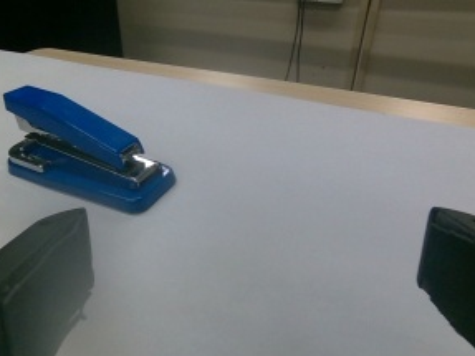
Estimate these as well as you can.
Q: What's the actual width across the blue stapler near (78, 154)? (Unit: centimeters) Round it. Answer in JSON.
A: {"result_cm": 6}
Q: what is distance of the blue stapler near (78, 154) to the camera
(Unit: centimeters) Round it. Answer in JSON.
A: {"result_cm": 25}
